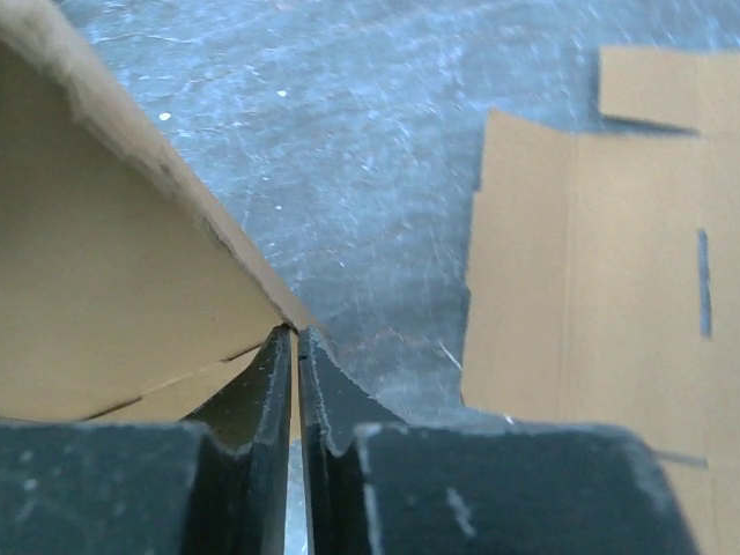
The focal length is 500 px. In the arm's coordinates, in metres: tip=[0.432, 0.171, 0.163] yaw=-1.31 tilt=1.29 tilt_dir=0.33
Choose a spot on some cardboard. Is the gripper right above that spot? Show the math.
Cardboard: pixel (592, 347)
Spot straight below the gripper: (361, 407)
Gap right in the picture ≈ 0.123 m
Gap up in the picture ≈ 0.024 m
Picture right, in the arm's axes = (cos(yaw), sin(yaw)) = (cos(-1.31), sin(-1.31)) = (0.258, -0.966)
Picture up, in the arm's axes = (-sin(yaw), cos(yaw)) = (0.966, 0.258)
Move = gap right × picture right + gap up × picture up = 0.123 × (0.258, -0.966) + 0.024 × (0.966, 0.258) = (0.055, -0.113) m
Goal = tip + move = (0.432, 0.171) + (0.055, -0.113) = (0.487, 0.058) m
Length of the move = √(0.055² + (-0.113)²) = 0.126 m
Lined up (within 0.02 m)? 0.126 ≥ 0.02, so no
